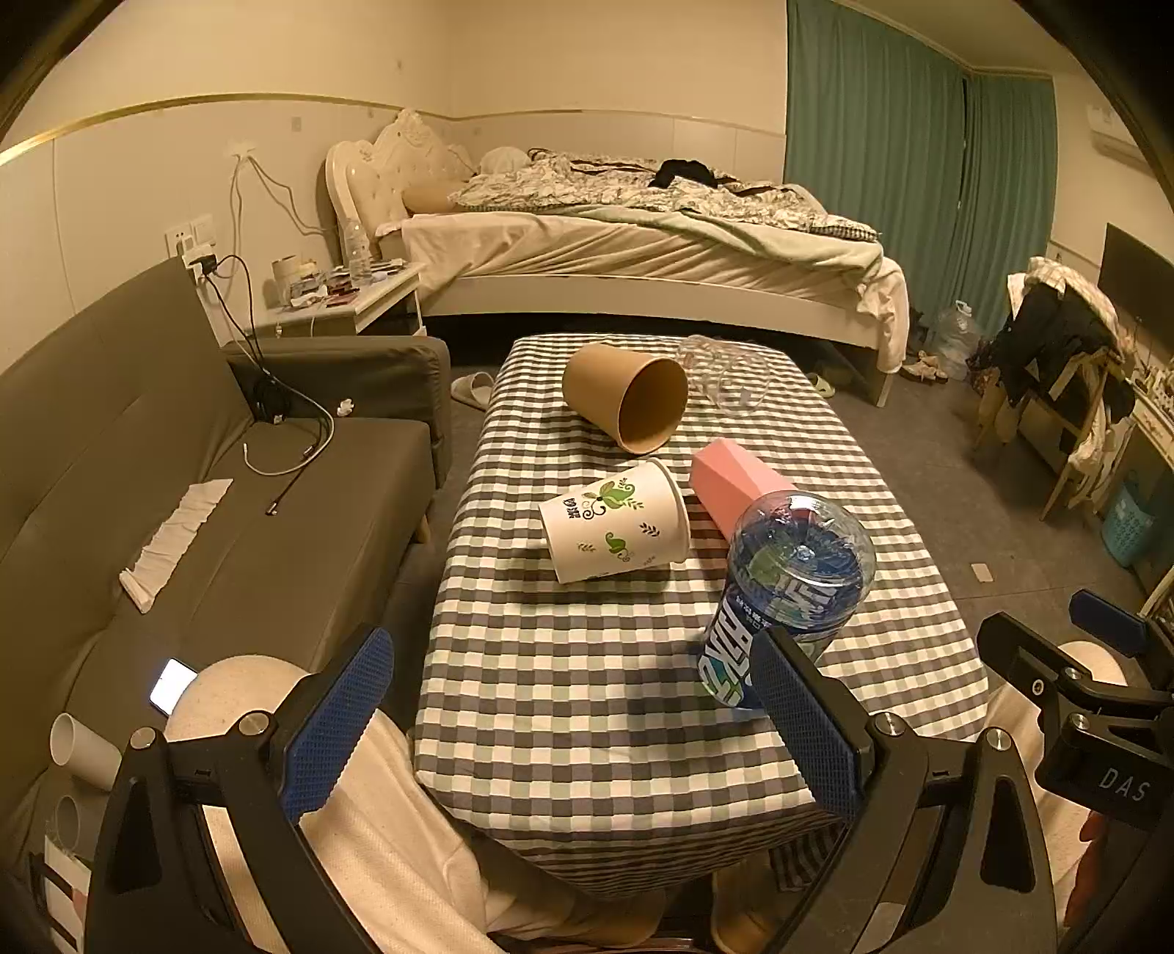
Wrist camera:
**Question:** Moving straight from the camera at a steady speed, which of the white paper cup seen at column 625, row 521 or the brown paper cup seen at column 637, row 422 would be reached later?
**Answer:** the brown paper cup

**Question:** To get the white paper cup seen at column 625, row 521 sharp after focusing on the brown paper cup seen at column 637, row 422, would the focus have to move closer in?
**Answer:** yes

